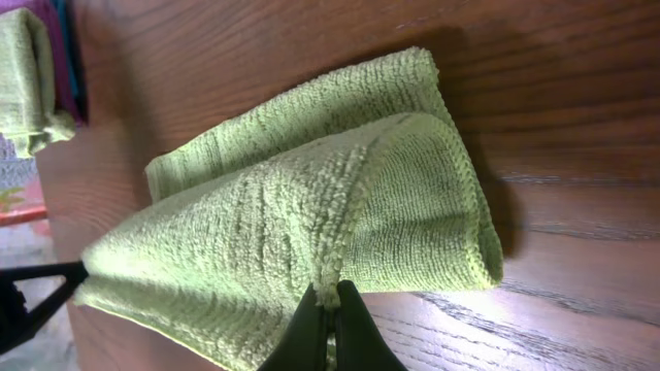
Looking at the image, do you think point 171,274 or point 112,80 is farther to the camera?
point 112,80

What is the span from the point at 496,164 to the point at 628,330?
6.4cm

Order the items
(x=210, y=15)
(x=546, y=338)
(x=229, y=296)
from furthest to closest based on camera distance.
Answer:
(x=210, y=15), (x=229, y=296), (x=546, y=338)

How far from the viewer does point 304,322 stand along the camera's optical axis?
2.73 inches

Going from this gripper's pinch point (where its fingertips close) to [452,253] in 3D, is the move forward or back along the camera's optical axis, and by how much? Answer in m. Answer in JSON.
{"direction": "forward", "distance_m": 0.026}

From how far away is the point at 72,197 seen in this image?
585 millimetres

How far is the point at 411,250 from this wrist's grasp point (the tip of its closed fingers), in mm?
50

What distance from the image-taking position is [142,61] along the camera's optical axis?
30.1 cm

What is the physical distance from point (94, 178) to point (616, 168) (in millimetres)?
562

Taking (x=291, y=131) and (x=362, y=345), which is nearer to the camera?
(x=362, y=345)

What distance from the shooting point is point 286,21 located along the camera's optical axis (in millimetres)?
175

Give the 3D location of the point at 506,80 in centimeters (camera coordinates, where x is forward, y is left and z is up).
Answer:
(11.3, -6.1, 3.5)

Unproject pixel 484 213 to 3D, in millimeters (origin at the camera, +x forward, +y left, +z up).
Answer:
(122, -57, -11)

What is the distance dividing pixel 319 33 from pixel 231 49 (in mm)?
76

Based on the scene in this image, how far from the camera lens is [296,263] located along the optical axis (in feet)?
0.354

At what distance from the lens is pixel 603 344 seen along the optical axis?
0.107 m

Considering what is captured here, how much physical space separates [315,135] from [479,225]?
84 millimetres

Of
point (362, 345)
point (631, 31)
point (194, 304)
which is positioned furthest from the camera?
point (194, 304)

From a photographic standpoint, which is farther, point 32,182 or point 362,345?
point 32,182

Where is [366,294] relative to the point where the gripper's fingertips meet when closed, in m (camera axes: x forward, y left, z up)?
(0.075, -0.020, -0.021)

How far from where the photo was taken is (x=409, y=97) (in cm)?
13.0

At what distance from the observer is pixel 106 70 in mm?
365

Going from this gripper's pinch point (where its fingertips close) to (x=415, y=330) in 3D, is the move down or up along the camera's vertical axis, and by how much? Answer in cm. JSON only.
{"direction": "down", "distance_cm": 3.3}

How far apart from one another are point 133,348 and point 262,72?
49.1 centimetres

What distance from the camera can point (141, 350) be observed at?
0.460 m

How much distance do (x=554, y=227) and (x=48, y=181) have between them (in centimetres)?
89.9

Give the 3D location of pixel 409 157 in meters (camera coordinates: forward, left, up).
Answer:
(0.128, -0.032, 0.010)
